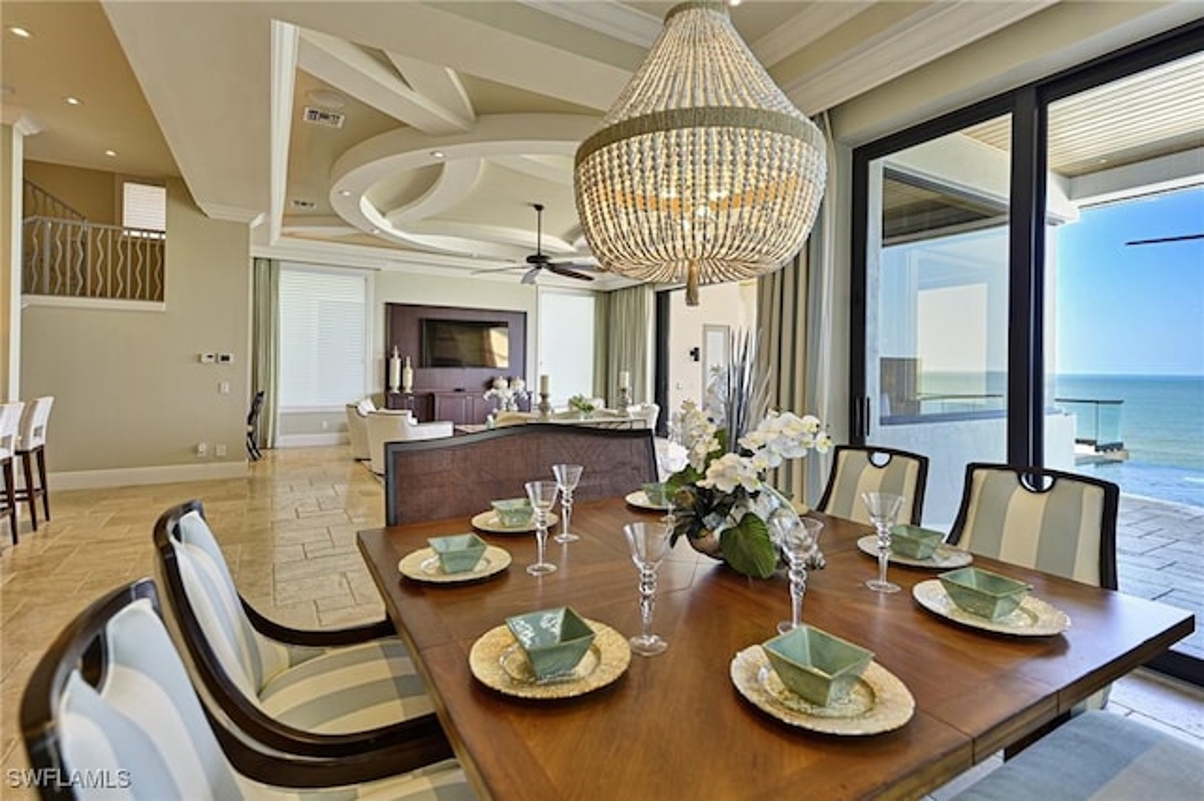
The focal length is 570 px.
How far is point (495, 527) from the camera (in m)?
1.905
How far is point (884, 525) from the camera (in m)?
1.434
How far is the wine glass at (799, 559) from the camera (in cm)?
121.3
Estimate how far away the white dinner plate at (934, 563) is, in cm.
161.3
